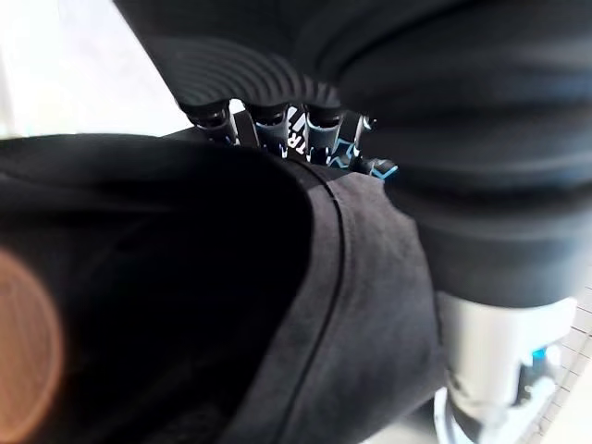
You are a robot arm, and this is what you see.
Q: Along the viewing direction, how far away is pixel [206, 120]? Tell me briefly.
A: Close to 12.9 centimetres.
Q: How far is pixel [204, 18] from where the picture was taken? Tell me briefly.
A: Roughly 6.6 centimetres from the viewpoint.
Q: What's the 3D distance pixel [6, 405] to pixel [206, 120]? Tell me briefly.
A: It's about 11.4 centimetres.
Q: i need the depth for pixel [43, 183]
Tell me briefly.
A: 10.0 centimetres or so.
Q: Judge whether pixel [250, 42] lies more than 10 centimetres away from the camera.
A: nope
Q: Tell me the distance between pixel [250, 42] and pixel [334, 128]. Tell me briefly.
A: Straight line: 10.7 centimetres.
